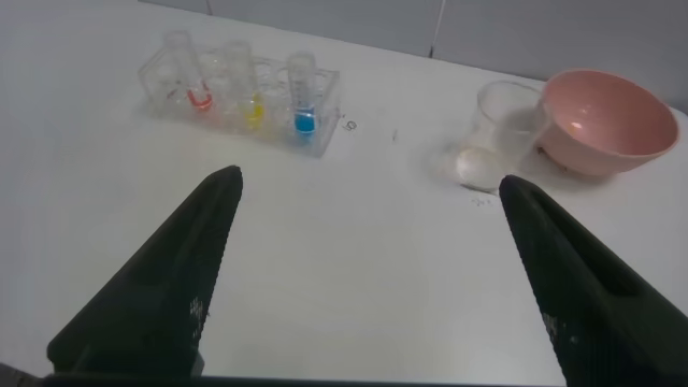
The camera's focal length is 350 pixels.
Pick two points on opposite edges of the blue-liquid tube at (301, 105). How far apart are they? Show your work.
Actual span ≈ 10.0 cm
Opposite edges: (301, 52), (302, 136)
Span in the image = sqrt((302 - 301)^2 + (136 - 52)^2) = 84 px
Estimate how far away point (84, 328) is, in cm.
6.5
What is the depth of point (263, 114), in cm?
44.7
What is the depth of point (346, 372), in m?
0.311
